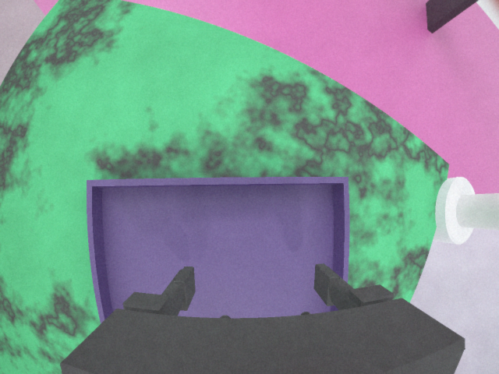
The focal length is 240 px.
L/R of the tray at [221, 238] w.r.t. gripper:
left
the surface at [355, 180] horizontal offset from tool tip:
103 millimetres to the right
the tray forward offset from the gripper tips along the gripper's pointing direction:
37 millimetres
